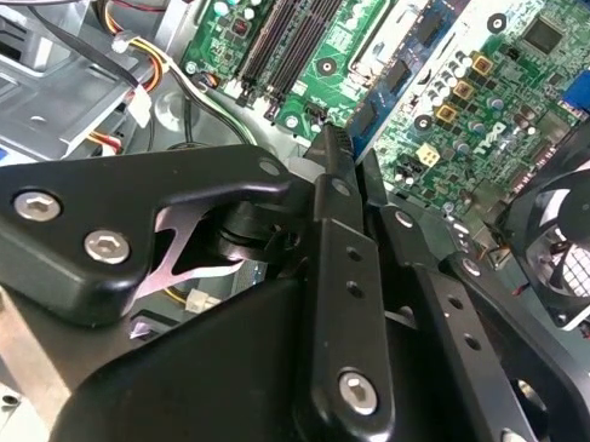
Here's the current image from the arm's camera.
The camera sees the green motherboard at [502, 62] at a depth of 291 millimeters.
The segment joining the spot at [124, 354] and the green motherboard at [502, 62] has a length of 294 millimeters.
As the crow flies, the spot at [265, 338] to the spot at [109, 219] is 33 millimeters.
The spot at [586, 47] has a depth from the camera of 284 millimeters.
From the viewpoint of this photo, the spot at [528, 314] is 113 millimeters away.
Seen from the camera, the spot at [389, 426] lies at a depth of 65 millimeters.
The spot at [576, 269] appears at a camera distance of 234 millimeters.
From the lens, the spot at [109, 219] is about 81 millimeters away.
